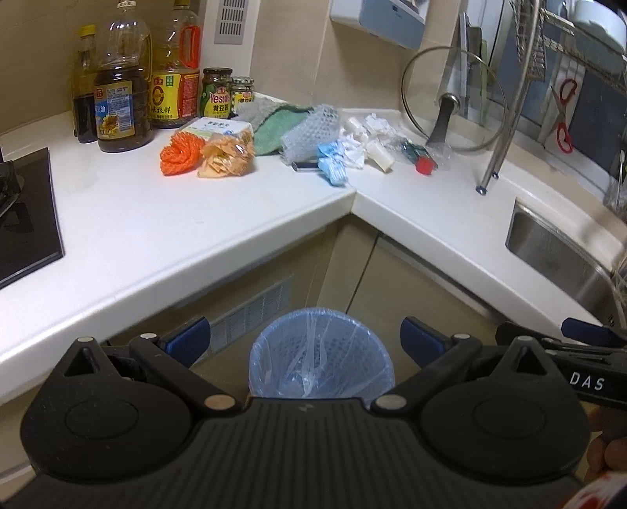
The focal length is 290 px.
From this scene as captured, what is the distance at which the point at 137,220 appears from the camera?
0.288 meters

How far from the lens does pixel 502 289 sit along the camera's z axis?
1.028 feet

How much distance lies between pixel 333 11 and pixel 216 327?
59.5 centimetres

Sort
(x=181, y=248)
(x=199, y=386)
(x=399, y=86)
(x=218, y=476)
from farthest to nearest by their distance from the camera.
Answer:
(x=399, y=86)
(x=181, y=248)
(x=199, y=386)
(x=218, y=476)

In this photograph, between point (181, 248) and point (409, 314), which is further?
point (409, 314)

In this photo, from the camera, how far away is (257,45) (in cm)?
58.9

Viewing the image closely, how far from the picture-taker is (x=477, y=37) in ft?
1.987

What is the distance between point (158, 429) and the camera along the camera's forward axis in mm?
45

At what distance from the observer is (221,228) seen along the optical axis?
300mm

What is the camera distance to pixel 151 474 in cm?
3.4

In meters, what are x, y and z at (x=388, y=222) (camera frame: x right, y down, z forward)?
(0.118, -0.035, 0.402)

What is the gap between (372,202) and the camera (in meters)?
0.408

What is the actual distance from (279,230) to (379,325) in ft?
0.997

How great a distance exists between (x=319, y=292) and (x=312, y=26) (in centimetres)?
55.8

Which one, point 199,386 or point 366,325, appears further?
point 366,325

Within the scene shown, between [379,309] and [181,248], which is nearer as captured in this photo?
[181,248]

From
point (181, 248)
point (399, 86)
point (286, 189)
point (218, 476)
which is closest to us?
point (218, 476)

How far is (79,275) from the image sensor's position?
21.2 centimetres

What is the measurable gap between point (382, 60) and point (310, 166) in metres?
0.448

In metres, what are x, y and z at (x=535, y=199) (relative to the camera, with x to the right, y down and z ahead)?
(0.665, -0.140, 0.645)

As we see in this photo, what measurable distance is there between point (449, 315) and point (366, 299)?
0.529ft

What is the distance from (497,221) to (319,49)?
48.0 cm

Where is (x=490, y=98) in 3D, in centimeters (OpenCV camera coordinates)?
(58.8, -47.4, 70.4)
